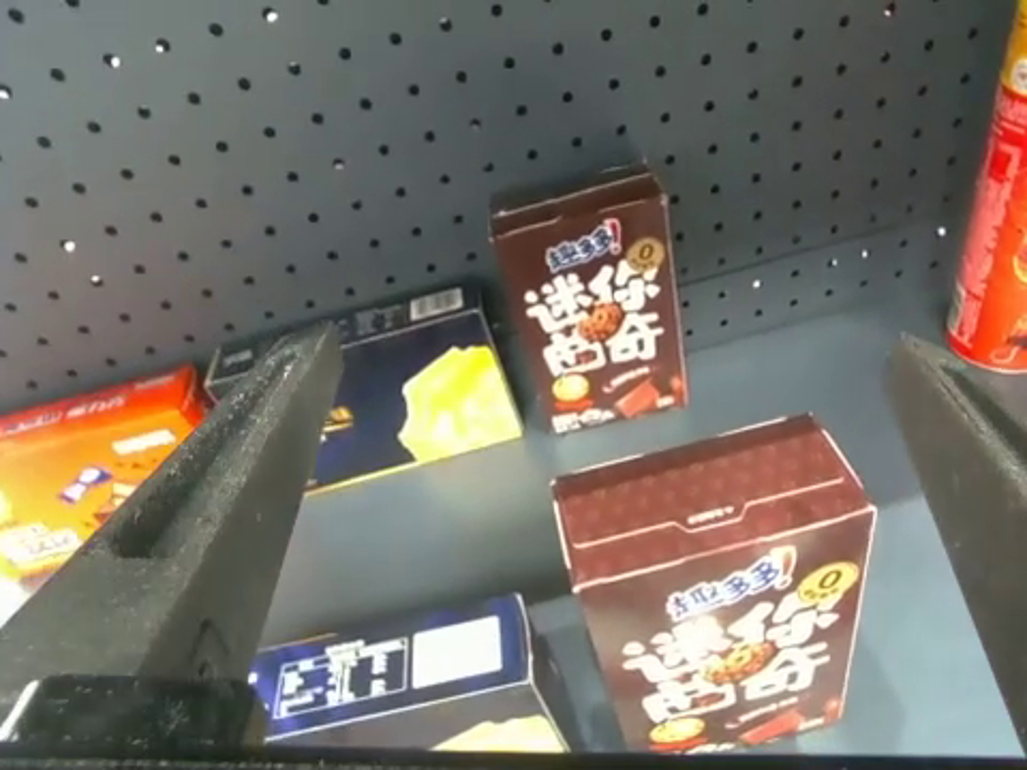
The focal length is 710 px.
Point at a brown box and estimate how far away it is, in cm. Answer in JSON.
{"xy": [719, 525], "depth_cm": 20.5}
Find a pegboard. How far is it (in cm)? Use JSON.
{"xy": [182, 172], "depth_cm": 34.7}
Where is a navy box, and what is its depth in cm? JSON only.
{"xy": [424, 407], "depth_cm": 42.8}
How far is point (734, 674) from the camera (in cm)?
25.0
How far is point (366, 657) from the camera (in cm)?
24.5
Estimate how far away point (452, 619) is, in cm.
24.9
